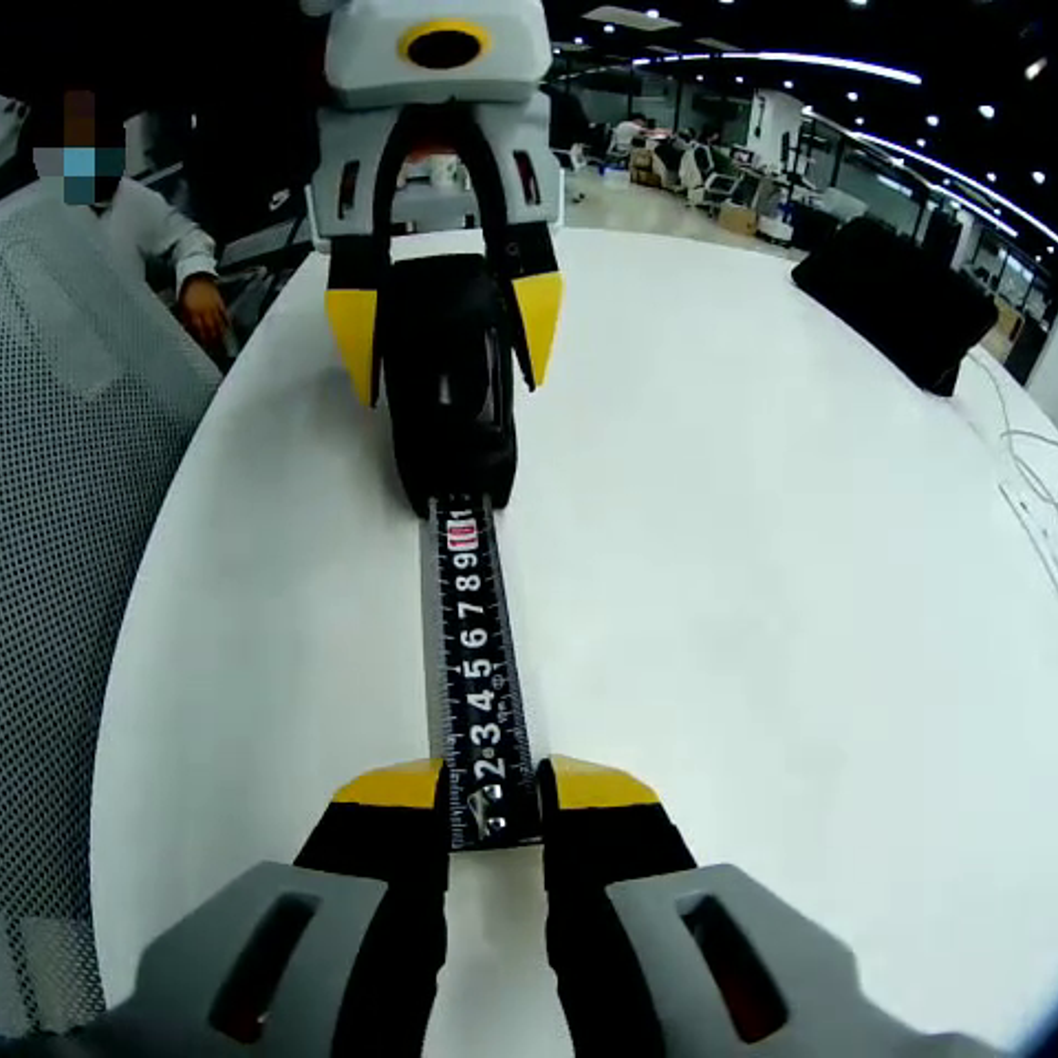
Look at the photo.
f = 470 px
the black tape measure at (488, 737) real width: 2.1 cm.
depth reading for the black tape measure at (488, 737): 11.9 cm.
